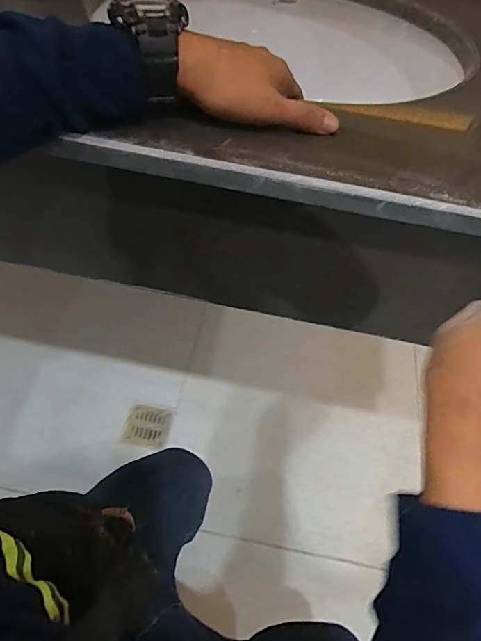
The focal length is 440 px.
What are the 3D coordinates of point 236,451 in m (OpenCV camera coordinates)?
(-0.009, 0.309, 1.032)

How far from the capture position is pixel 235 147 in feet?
1.13

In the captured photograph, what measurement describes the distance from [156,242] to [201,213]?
7.2 cm

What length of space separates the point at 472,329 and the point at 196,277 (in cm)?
27.5

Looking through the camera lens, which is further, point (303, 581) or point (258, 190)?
point (303, 581)

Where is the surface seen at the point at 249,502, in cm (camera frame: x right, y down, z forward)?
(1.9, 40.2, 97.0)

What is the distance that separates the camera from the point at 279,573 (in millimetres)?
886

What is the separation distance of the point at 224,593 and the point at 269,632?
0.26m

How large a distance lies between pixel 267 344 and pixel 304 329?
0.11 metres

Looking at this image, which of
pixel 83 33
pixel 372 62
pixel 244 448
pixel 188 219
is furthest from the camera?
pixel 244 448

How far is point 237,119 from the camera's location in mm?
348

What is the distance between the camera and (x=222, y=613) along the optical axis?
2.745 feet

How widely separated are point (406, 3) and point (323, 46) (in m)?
0.13

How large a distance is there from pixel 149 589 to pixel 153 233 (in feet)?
1.20

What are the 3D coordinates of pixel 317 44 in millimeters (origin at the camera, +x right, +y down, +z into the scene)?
(116, -416, 661)

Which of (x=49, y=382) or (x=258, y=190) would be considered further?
(x=49, y=382)

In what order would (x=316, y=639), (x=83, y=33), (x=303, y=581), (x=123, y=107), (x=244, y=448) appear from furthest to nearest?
1. (x=244, y=448)
2. (x=303, y=581)
3. (x=316, y=639)
4. (x=123, y=107)
5. (x=83, y=33)

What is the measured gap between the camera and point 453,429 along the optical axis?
295 millimetres

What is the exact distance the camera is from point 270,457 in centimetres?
103.5

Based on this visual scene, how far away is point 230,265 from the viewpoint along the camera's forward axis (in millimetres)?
451

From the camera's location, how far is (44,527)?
473 millimetres

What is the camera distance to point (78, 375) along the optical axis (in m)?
1.09

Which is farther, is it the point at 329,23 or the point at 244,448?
the point at 244,448
